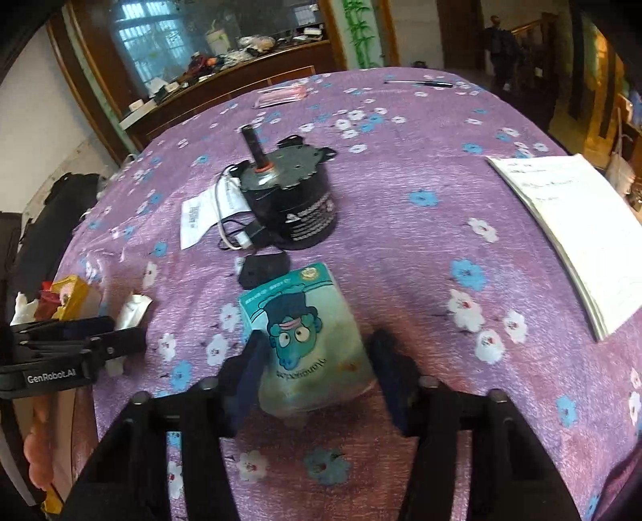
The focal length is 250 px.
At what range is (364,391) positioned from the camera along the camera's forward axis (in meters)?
0.107

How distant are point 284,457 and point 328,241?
13.5 cm

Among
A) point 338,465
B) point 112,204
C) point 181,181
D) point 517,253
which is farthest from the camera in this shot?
point 112,204

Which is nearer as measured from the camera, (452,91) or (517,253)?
(517,253)

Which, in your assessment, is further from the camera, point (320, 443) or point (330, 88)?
point (330, 88)

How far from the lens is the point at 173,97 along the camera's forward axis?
32.73 inches

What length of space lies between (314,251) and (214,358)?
0.311ft

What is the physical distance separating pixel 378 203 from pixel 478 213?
77mm

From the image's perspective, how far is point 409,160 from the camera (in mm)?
201

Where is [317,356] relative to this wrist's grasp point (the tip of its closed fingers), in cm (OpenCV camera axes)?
(-0.1, 0.1, -2.4)

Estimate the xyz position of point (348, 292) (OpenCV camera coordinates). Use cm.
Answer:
(1.7, 1.2, 14.2)

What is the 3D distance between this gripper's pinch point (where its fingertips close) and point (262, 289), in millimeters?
41

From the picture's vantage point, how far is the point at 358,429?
0.099 meters

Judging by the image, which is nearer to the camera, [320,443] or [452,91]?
[320,443]

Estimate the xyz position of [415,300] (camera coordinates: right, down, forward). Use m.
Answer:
(0.053, 0.016, 0.128)

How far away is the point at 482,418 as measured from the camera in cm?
5.7

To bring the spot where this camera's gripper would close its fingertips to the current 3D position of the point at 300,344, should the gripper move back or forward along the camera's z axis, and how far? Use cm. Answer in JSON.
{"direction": "back", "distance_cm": 2.1}

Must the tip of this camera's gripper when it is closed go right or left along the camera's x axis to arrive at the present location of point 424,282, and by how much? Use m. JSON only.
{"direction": "right", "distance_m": 0.060}

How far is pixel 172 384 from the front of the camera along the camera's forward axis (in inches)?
5.16

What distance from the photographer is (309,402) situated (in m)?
0.102

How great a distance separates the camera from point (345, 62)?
0.802 metres

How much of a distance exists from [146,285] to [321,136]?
0.816ft

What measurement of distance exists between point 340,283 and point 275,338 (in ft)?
0.177

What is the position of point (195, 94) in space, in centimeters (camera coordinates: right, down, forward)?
(-58.1, -83.6, 83.9)

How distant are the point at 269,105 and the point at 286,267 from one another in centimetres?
41.3

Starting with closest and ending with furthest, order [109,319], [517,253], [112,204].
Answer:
[517,253], [109,319], [112,204]

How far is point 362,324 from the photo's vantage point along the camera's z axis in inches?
5.07
